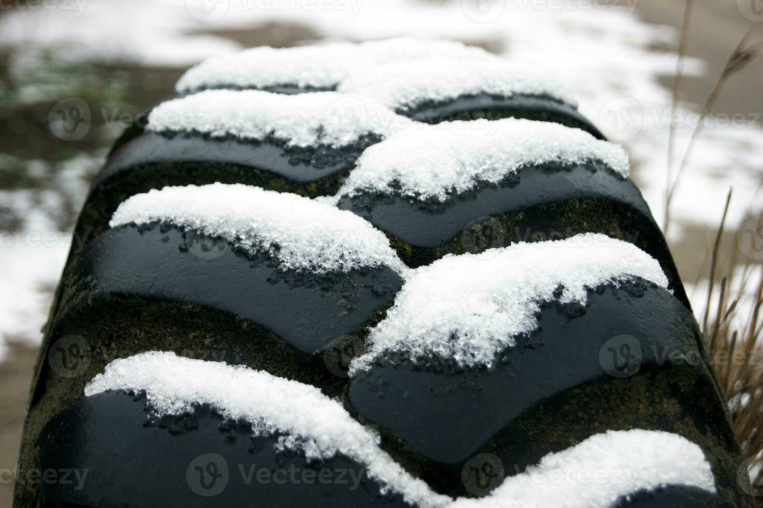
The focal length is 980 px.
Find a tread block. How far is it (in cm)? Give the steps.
Pixel: (555, 390)
Endpoints: (359, 418), (704, 369)
Span in the image = sqrt((704 - 359)**2 + (418 - 369)**2) = 348 px
Actual span ~ 15.5 cm
Depth = focal length * actual span / span in the image = 980 * 15.5 / 348 = 43.6 cm
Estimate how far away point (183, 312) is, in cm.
47.5
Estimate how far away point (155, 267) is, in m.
0.486
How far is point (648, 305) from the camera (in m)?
0.472
